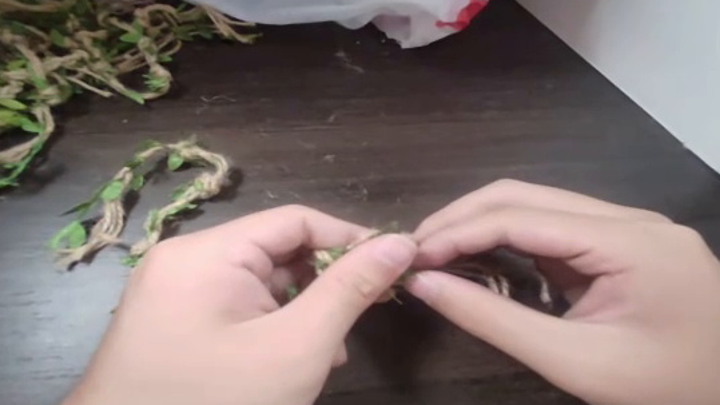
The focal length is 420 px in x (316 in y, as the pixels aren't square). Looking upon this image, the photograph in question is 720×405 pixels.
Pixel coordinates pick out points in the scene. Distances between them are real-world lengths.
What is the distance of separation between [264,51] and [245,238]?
24.2 cm

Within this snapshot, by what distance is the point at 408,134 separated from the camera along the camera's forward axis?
0.267 metres

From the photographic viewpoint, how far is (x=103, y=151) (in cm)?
24.1

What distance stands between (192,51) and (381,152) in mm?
178

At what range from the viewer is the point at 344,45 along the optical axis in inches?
12.54

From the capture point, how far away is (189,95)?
0.902 feet

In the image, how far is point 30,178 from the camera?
226mm

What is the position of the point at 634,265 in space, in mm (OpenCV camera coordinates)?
(79, 24, 125)

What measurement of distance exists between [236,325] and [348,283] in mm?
39

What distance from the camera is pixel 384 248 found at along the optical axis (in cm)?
14.7

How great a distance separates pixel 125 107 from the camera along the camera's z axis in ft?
0.869

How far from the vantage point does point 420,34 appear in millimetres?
312

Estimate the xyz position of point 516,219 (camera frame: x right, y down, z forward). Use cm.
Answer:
(5.3, 0.8, 14.6)

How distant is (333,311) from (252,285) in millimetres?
27

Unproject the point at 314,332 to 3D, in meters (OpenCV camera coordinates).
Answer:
(-0.013, 0.050, 0.123)

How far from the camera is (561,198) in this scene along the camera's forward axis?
157mm

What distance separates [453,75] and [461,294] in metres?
0.231
